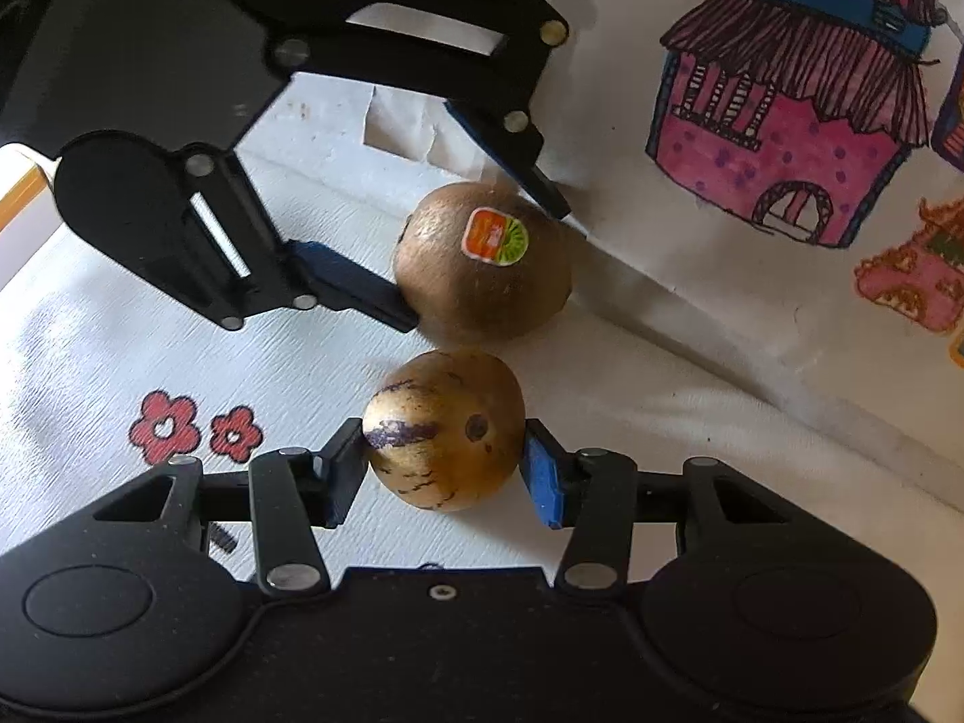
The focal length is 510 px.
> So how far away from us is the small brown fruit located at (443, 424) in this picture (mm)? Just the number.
124
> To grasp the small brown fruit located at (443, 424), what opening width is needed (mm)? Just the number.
43
